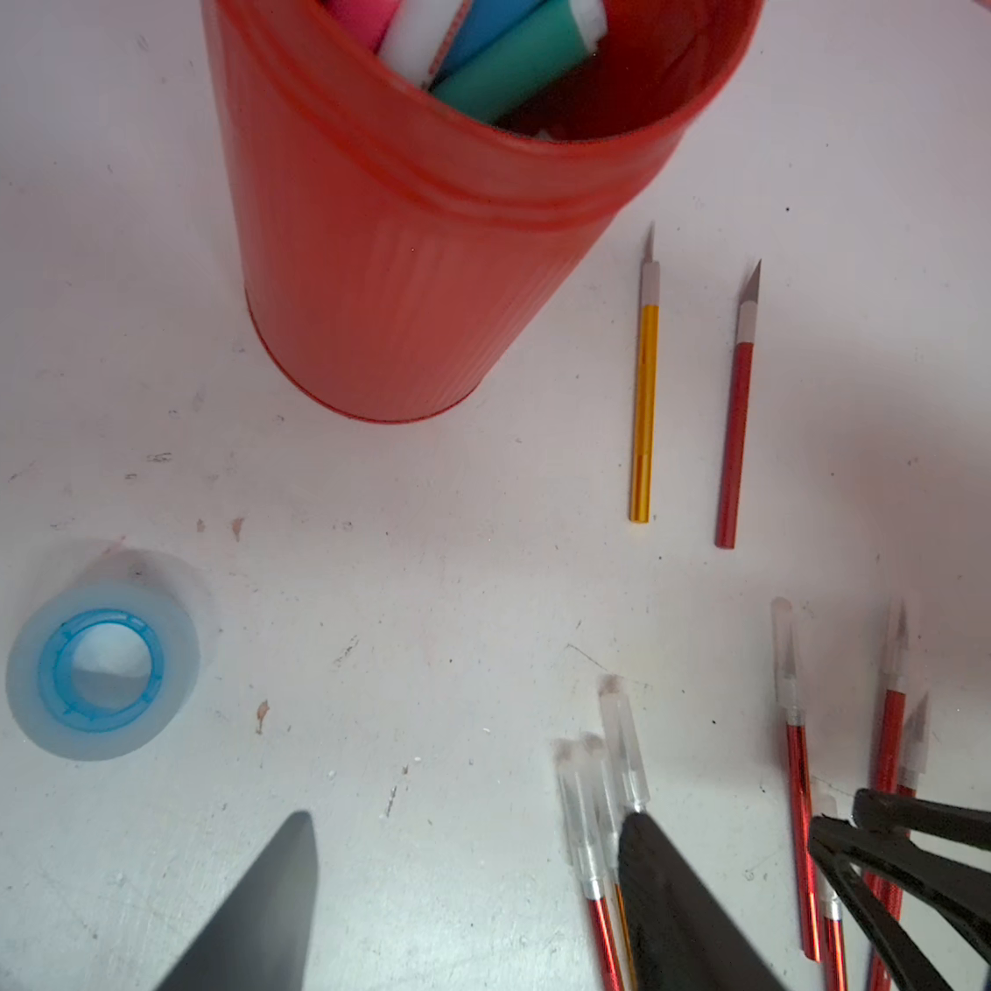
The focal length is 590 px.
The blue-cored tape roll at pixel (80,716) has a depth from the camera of 17.9 cm.
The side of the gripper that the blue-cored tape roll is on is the left.
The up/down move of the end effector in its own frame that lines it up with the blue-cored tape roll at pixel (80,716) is 4.4 cm down.
